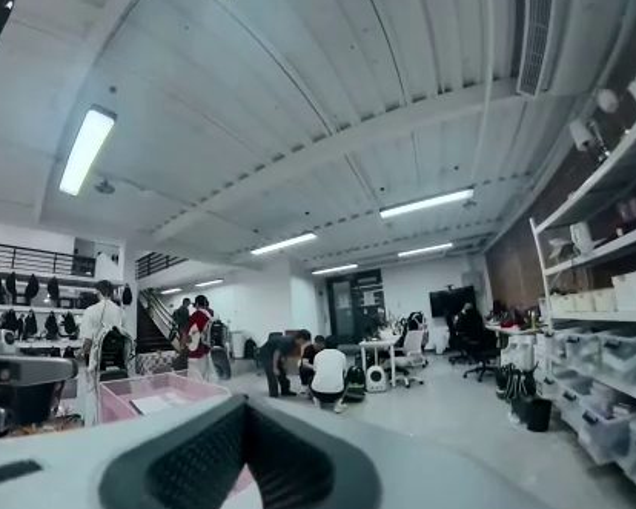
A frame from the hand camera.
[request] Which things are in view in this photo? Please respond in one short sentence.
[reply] The photo shows several people, backpacks, desks, office chairs, a pink bin, a staircase, and shelves holding clear plastic containers.
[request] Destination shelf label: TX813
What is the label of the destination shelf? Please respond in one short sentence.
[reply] The destination shelf label is TX813.
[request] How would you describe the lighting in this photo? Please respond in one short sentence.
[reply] The room is lit by bright, elongated ceiling lights that cast a cool white light.
[request] Does the spot at pixel (139, 209) appear closer to the camera than the organizer seen at (175, 394) in this picture?
[reply] No
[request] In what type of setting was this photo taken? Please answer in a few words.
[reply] An indoor workshop or office space.
